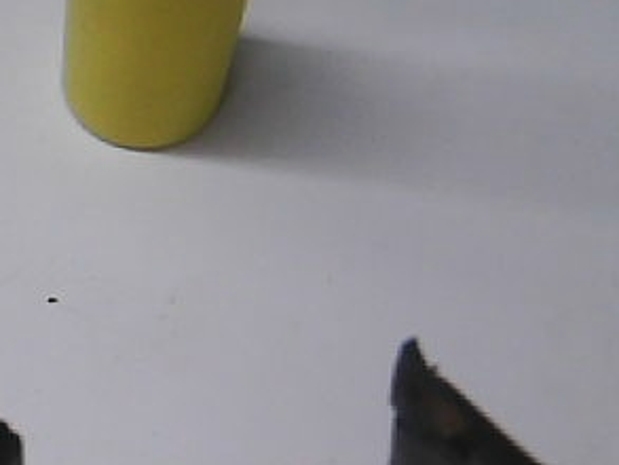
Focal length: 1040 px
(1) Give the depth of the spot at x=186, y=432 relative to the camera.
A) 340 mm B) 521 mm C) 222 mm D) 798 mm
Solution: A
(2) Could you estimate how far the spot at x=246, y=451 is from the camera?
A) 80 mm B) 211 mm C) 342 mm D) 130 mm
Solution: C
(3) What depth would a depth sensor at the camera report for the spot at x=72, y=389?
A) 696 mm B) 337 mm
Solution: B
